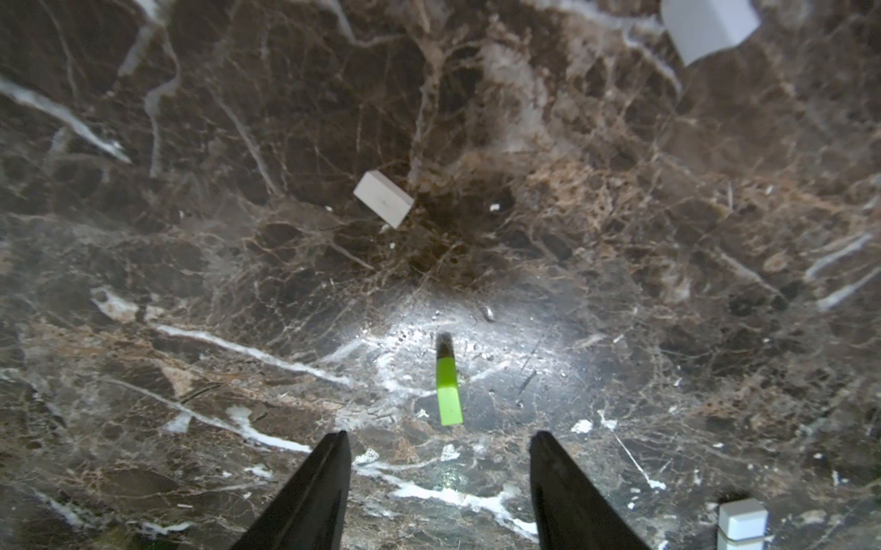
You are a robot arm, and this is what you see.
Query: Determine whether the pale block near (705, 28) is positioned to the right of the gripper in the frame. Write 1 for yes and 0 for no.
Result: 1
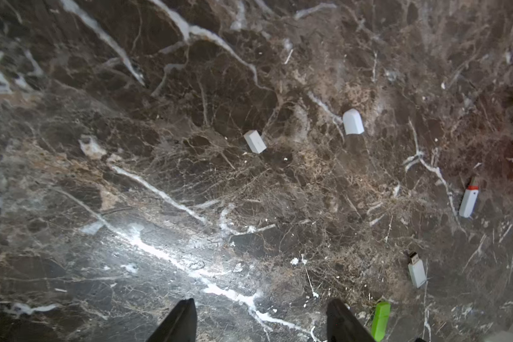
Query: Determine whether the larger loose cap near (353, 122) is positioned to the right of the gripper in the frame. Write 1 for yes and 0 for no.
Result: 1
